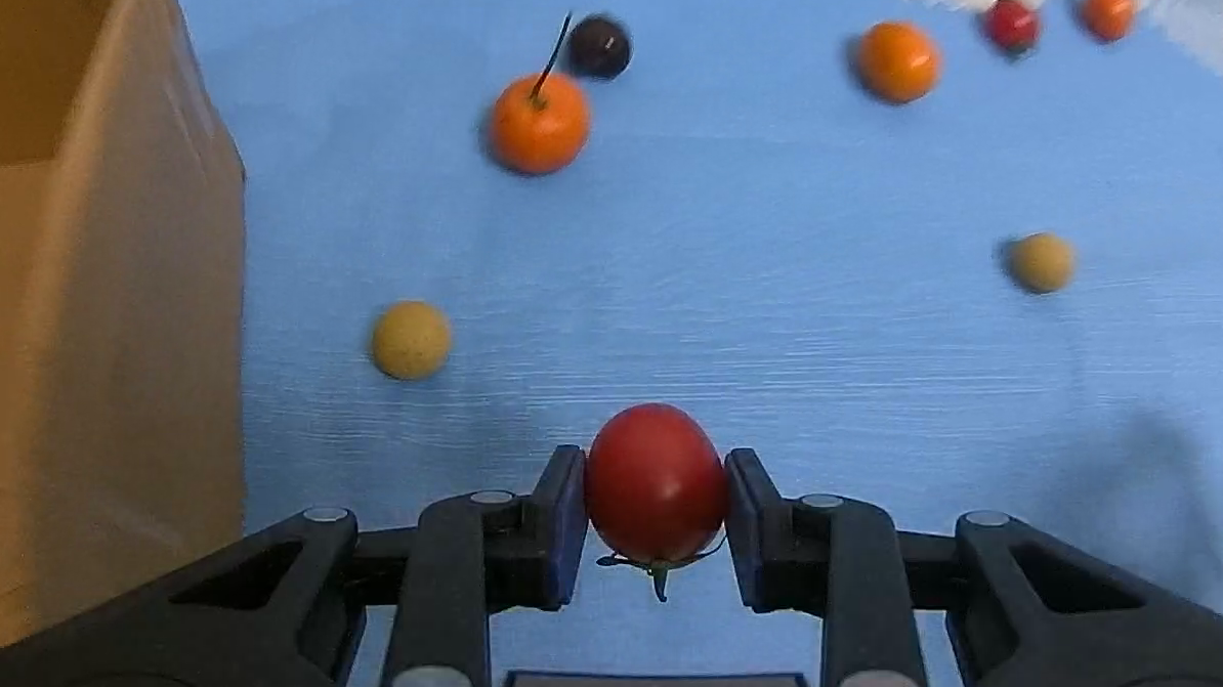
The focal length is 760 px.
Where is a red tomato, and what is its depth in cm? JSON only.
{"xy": [655, 477], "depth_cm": 13.4}
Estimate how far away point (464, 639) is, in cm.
6.8
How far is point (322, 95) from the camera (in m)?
0.294
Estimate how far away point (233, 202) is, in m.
0.248
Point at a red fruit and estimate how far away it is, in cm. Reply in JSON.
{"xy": [1013, 25], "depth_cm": 37.3}
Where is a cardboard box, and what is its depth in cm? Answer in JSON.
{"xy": [85, 394], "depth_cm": 12.2}
